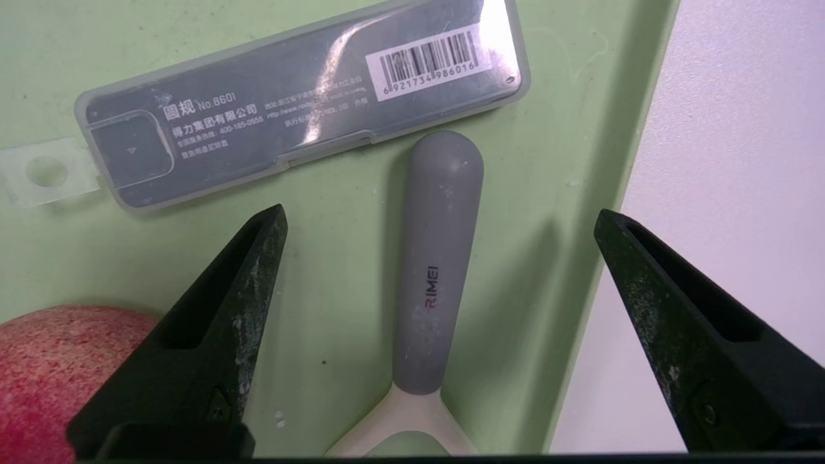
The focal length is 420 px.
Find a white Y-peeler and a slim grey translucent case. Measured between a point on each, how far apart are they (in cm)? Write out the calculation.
White Y-peeler: at (436, 270), depth ≈ 12.4 cm
Slim grey translucent case: at (303, 104), depth ≈ 11.7 cm
Difference in the image plane ≈ 6.1 cm
Depth difference = 12.4 - 11.7 = 0.7 cm
Total distance = √(difference in the image plane² + depth difference²) = √(6.1² + 0.7²) = 6.1 cm
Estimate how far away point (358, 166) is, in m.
0.136
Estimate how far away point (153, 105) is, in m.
0.116
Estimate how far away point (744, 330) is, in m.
0.078
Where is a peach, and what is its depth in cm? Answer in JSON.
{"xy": [58, 374], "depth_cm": 9.4}
